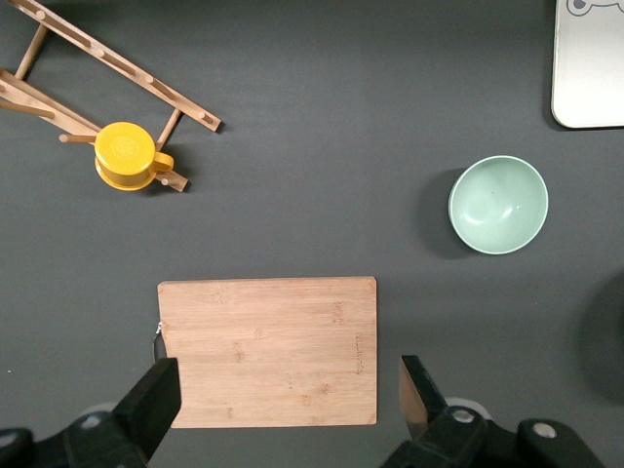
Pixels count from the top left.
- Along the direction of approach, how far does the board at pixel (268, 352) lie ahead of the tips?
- Around 16.2 inches.
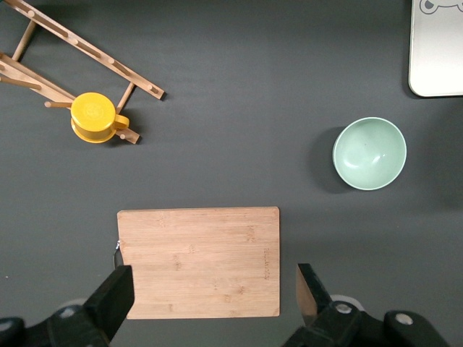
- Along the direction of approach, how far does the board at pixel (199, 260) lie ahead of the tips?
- Around 16.1 inches.
